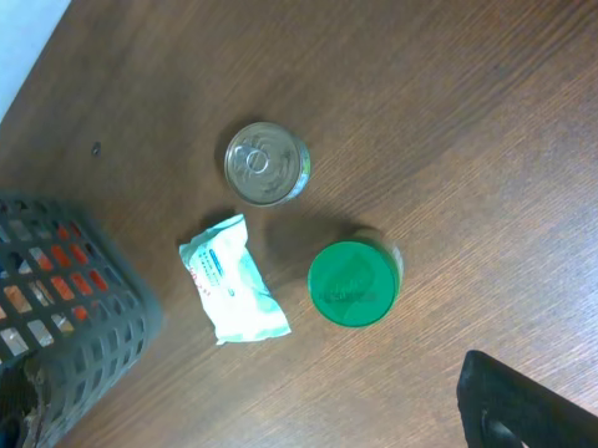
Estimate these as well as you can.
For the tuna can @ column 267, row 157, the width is 78 mm.
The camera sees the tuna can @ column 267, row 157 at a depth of 367 mm.
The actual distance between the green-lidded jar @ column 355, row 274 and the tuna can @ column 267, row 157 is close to 135 mm.
